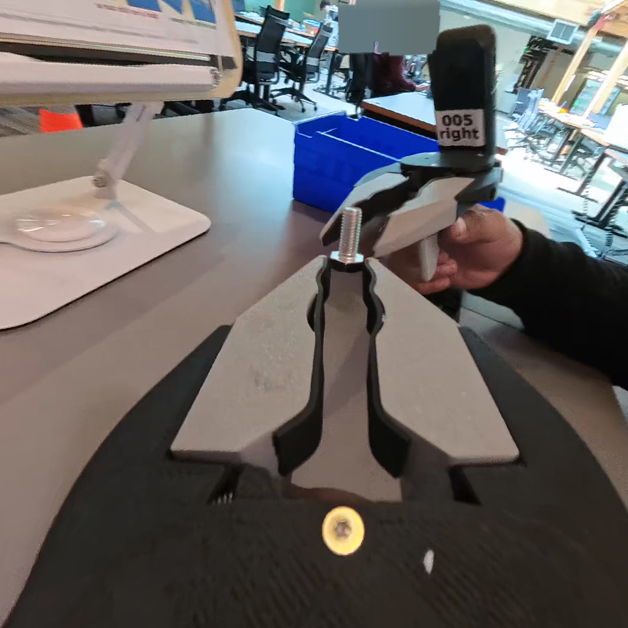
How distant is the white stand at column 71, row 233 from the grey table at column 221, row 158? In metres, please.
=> About 0.312 m.
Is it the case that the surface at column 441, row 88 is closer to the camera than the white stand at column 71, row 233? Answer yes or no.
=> yes
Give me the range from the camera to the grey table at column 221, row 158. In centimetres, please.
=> Looks like 56.5 cm.
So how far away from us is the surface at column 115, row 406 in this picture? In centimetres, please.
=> 22.1 cm from the camera.
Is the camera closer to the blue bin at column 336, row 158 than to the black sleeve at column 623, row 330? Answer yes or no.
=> no
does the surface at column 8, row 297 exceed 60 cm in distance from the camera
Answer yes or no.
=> no
